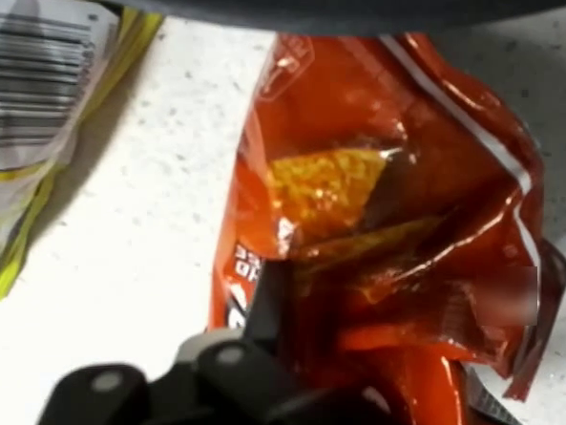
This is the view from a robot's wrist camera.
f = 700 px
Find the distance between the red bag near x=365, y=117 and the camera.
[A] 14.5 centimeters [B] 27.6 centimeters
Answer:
A
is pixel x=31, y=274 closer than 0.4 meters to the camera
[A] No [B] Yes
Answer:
B
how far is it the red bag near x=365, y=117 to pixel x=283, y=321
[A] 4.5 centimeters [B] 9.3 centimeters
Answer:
A
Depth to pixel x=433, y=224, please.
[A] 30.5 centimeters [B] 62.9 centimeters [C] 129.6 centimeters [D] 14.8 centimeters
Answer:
D
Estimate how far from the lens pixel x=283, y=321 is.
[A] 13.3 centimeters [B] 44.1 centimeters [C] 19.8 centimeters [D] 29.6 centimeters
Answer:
A
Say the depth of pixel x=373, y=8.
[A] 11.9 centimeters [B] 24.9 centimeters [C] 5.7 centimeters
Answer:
A
